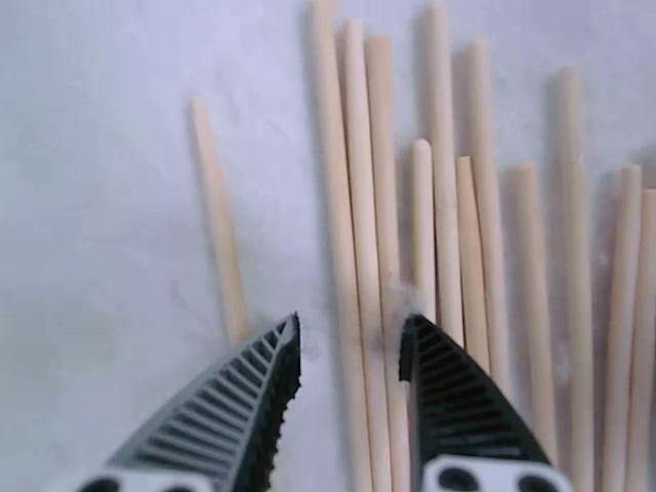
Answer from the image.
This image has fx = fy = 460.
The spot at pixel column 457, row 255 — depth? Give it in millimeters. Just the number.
124
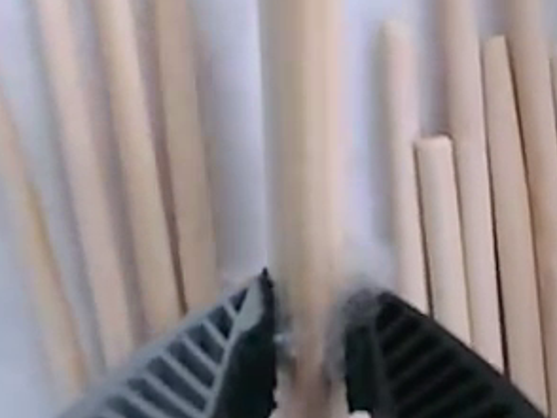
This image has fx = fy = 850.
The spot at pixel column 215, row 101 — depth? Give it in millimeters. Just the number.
142
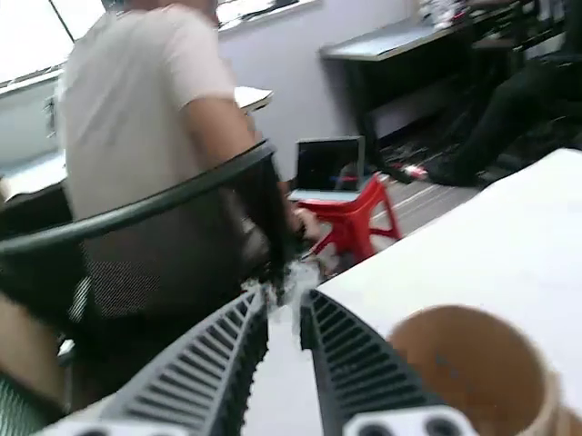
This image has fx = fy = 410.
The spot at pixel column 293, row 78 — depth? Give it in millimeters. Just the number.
2449
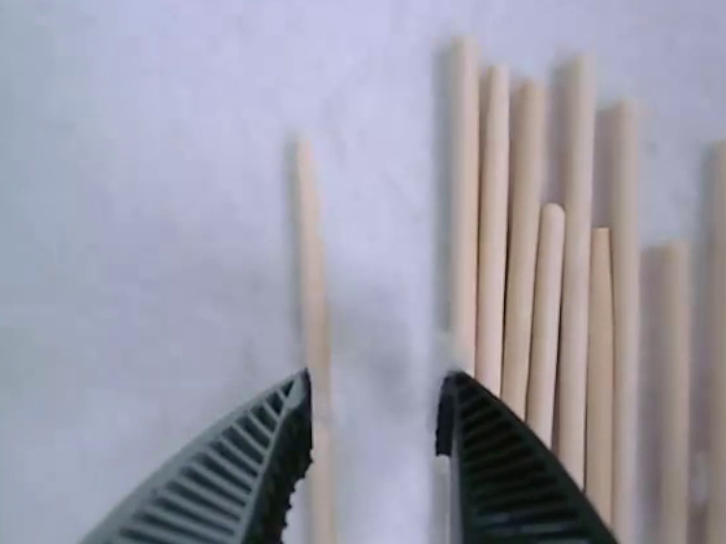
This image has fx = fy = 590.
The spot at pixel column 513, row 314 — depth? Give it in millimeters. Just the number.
134
